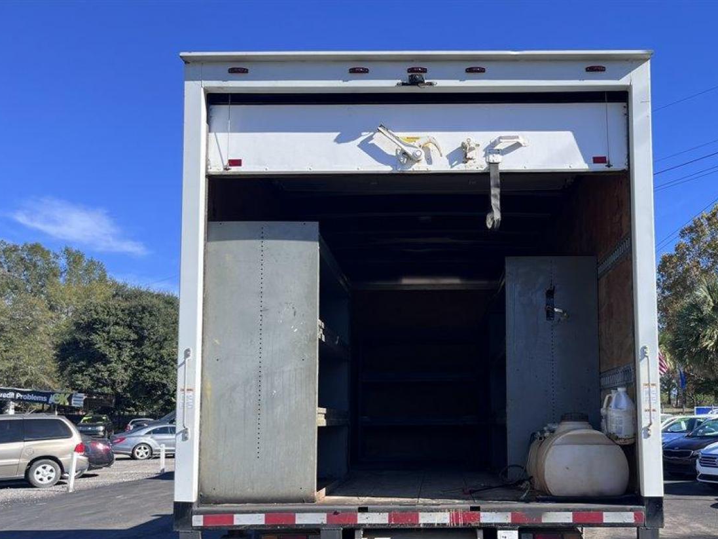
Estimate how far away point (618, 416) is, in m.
4.504
